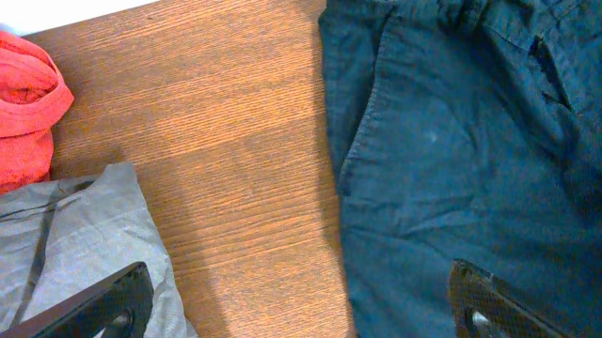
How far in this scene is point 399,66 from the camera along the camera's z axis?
0.905ft

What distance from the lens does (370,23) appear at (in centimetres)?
28.1

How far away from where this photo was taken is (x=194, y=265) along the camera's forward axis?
0.26 metres

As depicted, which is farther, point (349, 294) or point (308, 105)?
point (308, 105)

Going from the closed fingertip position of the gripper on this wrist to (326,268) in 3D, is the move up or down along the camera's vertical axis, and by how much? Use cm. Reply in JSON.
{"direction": "down", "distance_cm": 5.2}

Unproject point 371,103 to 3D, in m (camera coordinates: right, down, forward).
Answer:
(0.062, -0.059, 0.273)

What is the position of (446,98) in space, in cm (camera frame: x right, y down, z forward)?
(13.0, -6.5, 27.3)

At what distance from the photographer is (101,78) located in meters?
0.28

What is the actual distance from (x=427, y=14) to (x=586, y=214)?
22.4 cm

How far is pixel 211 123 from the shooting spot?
0.28m

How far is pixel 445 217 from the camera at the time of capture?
0.853ft

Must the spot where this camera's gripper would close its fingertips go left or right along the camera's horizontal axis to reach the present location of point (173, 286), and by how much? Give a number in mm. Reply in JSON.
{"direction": "left", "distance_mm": 101}

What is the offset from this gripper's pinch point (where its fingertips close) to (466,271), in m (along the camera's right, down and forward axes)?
(0.047, -0.005, -0.010)

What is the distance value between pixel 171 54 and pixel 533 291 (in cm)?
38.1

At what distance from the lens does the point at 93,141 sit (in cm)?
27.3

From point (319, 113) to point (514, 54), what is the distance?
18.2cm

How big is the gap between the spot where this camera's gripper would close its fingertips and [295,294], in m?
0.18

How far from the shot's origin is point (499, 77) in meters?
0.28

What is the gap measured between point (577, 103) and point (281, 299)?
0.31 m

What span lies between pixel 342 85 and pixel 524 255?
215 millimetres

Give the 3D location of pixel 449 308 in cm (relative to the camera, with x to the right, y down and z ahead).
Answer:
(12.4, 11.6, 25.4)

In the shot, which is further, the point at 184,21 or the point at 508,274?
the point at 184,21

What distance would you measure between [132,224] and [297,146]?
148 millimetres

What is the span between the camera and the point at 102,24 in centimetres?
28.3
